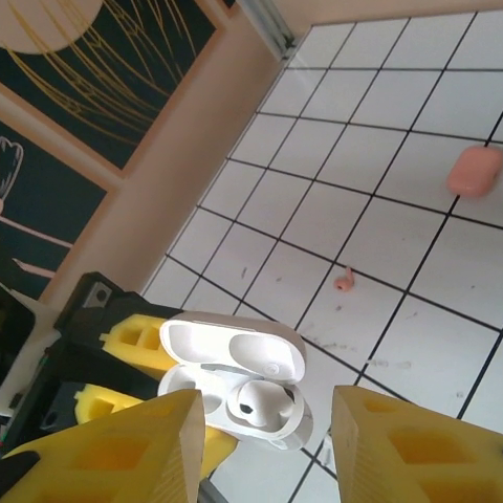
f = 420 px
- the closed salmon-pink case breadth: 5 cm
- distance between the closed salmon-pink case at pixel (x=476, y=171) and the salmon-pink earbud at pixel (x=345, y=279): 18 cm
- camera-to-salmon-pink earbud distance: 49 cm
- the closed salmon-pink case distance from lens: 44 cm
